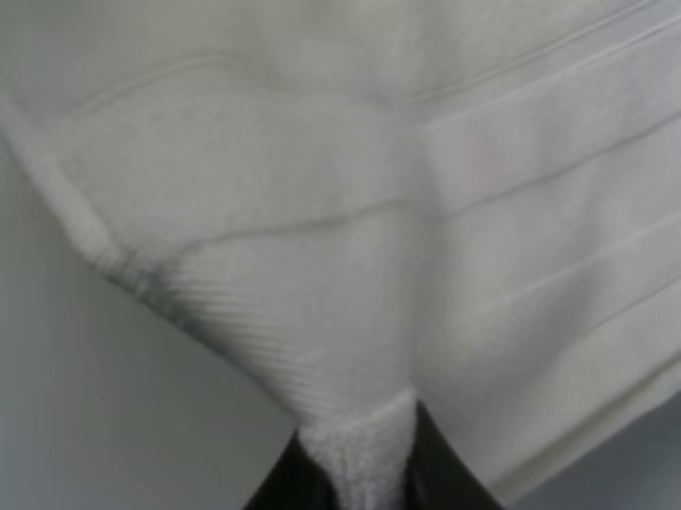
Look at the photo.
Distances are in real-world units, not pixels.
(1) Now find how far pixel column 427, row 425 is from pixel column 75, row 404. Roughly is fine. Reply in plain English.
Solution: The direct distance between pixel column 75, row 404 and pixel column 427, row 425 works out to 17 cm.
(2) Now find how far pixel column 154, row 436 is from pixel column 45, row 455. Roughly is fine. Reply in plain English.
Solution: The direct distance between pixel column 45, row 455 and pixel column 154, row 436 works out to 4 cm.
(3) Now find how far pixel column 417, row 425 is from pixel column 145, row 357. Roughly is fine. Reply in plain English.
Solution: The direct distance between pixel column 145, row 357 and pixel column 417, row 425 works out to 15 cm.
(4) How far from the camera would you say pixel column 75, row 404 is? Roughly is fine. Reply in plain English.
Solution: The estimated depth of pixel column 75, row 404 from the camera is 23 cm.
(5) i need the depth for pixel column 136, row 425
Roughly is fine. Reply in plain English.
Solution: From the lens, pixel column 136, row 425 is about 23 cm away.
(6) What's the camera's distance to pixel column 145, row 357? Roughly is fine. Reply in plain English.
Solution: The depth of pixel column 145, row 357 is 23 cm.
